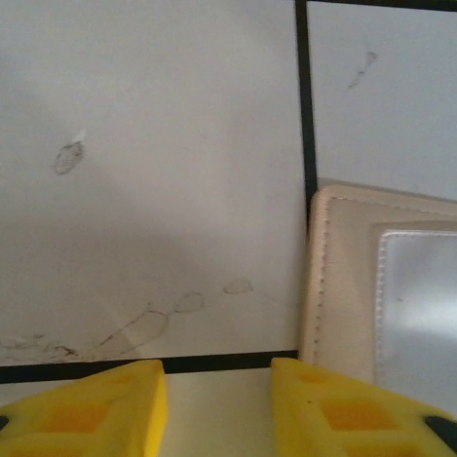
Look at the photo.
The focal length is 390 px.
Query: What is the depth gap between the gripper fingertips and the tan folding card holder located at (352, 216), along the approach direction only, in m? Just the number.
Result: 0.026
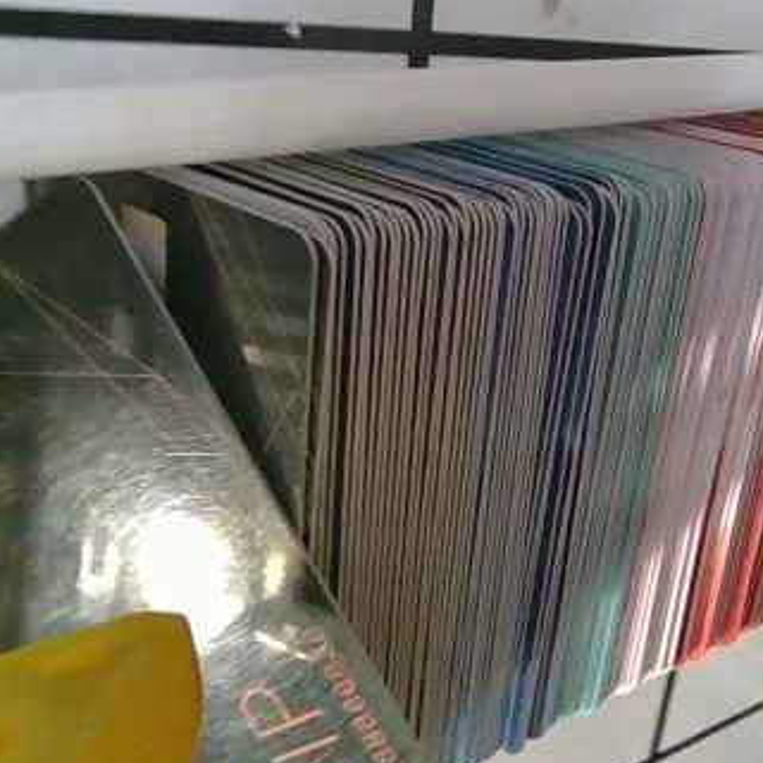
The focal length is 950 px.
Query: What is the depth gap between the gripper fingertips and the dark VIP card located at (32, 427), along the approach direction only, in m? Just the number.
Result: 0.023
